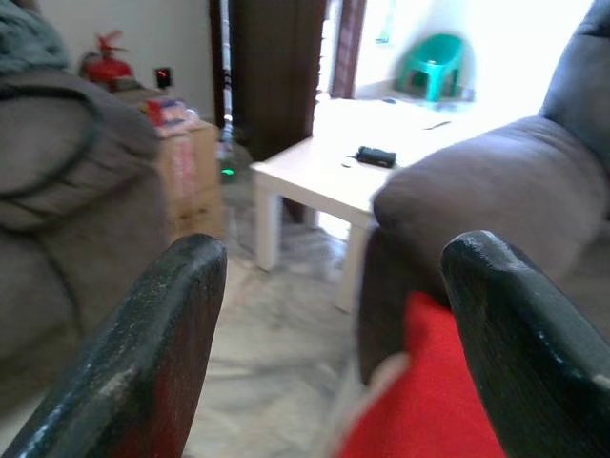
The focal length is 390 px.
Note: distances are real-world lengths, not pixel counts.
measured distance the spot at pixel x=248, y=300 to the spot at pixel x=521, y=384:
102.6 centimeters
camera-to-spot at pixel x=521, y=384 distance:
6.6 centimeters
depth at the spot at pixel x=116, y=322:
6.1 centimeters
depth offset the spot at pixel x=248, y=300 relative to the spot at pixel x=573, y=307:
99.2 centimeters
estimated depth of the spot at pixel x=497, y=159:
60.6 centimeters
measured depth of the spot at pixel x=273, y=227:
106.8 centimeters
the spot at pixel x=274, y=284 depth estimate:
111.4 centimeters
